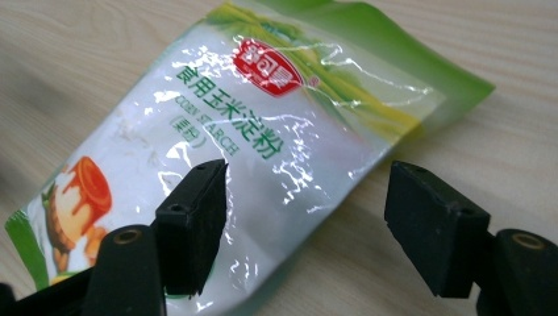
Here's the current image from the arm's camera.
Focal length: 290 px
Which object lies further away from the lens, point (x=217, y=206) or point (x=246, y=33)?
Point (x=246, y=33)
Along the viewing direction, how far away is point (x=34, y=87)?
22.0 cm
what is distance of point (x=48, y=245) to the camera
11.8 cm
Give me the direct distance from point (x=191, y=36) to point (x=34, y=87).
15.7 cm
